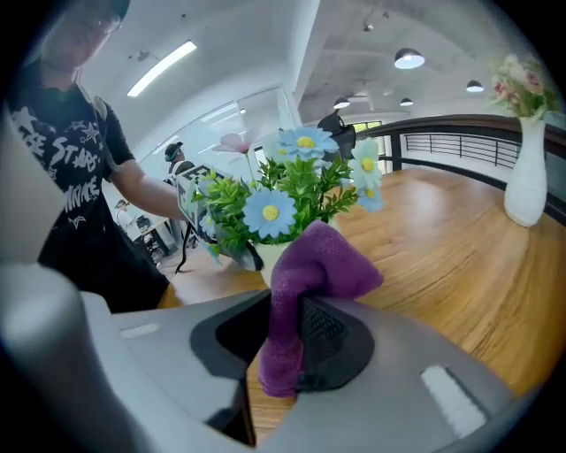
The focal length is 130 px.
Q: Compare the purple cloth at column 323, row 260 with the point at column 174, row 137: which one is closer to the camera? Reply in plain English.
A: The purple cloth at column 323, row 260 is nearer the lens.
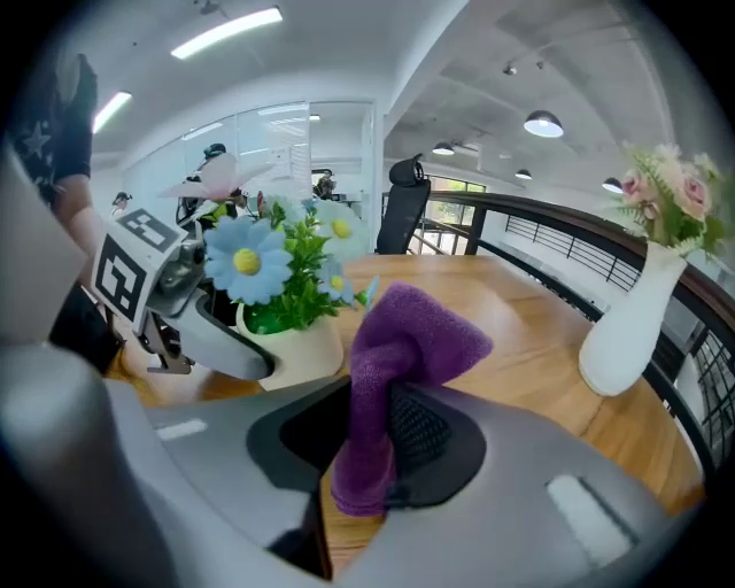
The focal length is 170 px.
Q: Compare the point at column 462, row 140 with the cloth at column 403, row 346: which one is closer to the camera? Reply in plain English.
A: The cloth at column 403, row 346 is nearer the lens.
